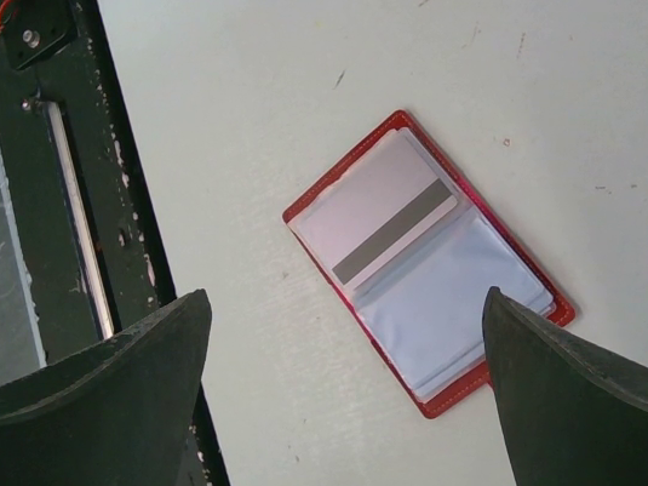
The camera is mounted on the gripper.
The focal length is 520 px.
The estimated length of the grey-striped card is 3 inches.
